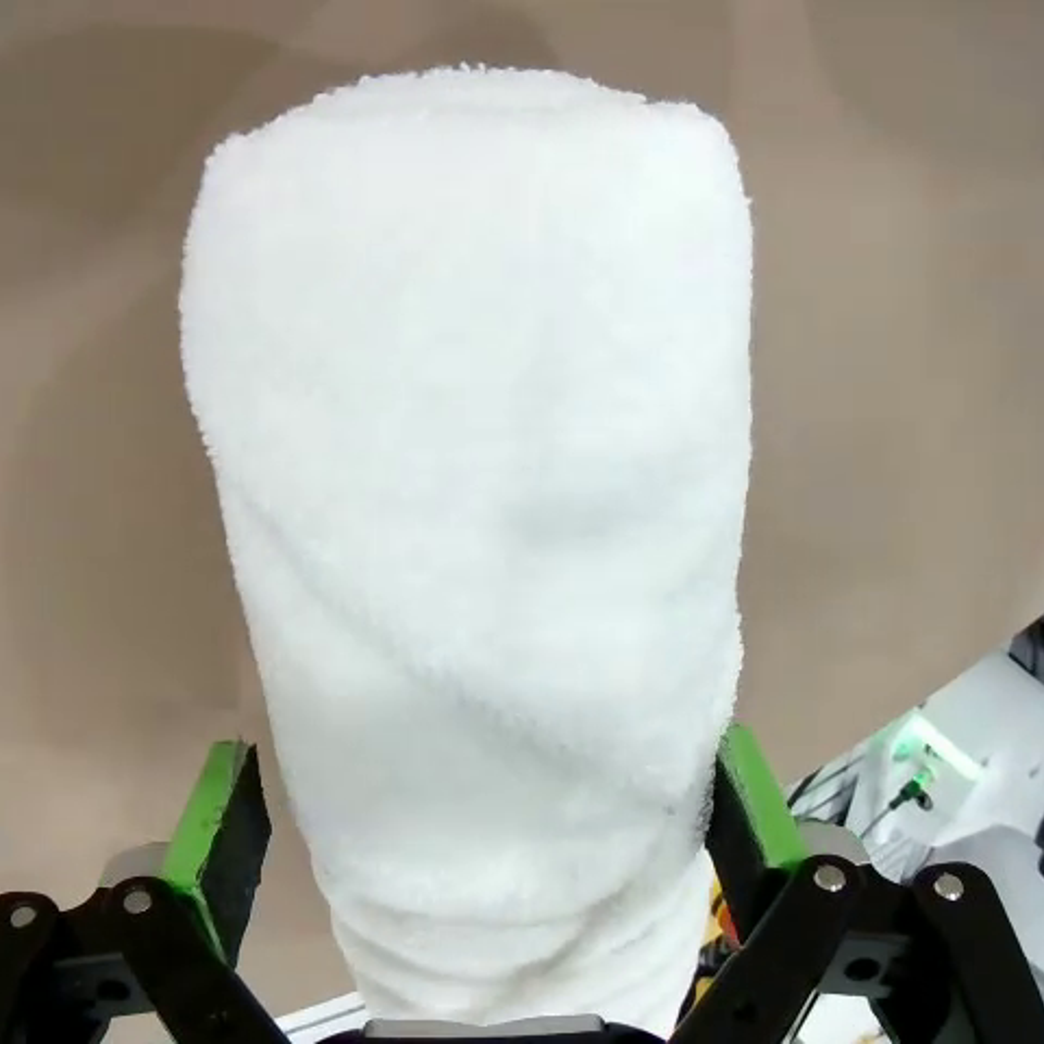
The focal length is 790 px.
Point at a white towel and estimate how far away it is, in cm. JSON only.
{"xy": [466, 292], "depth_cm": 8.9}
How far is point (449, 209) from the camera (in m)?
0.086
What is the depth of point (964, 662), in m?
0.318
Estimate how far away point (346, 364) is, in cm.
9.4
